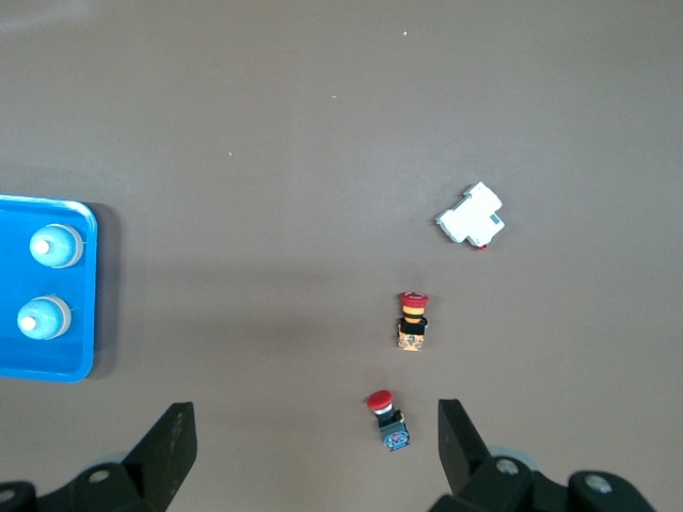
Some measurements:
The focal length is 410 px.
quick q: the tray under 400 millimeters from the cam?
no
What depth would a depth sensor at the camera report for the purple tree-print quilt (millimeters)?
can't see any purple tree-print quilt
